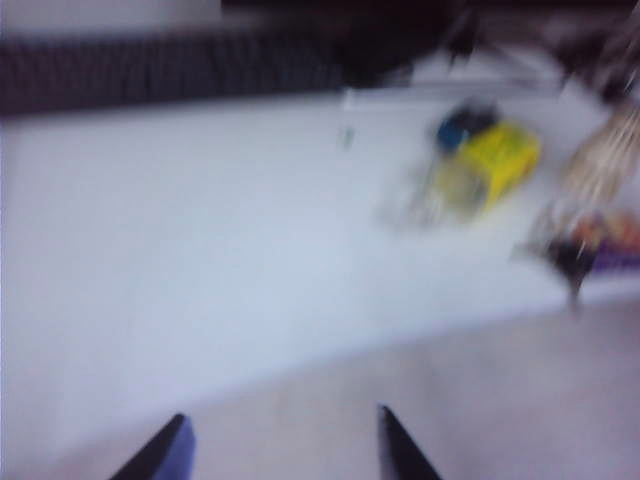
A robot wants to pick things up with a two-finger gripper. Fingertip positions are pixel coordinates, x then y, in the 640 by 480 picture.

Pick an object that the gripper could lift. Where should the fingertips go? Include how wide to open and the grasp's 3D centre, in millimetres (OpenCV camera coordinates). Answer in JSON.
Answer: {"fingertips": [[428, 164], [516, 201]], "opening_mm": 87, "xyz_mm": [135, -56, 430]}

